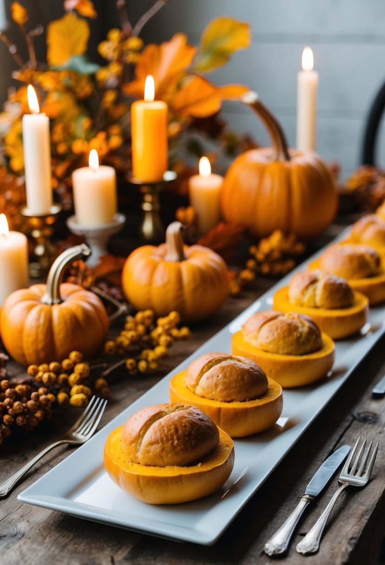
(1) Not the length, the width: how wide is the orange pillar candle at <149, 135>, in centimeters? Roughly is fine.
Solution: 5 cm
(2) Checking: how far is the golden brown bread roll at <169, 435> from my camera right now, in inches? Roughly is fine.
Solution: 37 in
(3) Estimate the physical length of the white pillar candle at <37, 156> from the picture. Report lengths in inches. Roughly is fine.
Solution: 6 in
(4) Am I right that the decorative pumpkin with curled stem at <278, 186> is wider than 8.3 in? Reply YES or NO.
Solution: NO
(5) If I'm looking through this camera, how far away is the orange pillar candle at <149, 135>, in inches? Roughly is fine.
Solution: 56 in
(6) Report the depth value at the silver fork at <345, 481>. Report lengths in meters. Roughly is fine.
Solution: 0.98 m
